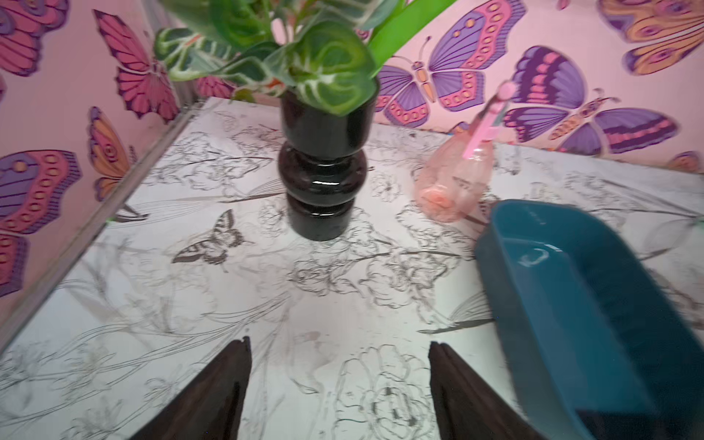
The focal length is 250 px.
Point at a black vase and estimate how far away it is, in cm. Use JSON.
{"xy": [321, 156], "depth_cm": 23.1}
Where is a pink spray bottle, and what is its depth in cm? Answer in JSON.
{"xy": [455, 175], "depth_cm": 31.4}
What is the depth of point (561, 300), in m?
0.313
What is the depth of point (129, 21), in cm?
39.4
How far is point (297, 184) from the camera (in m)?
0.262
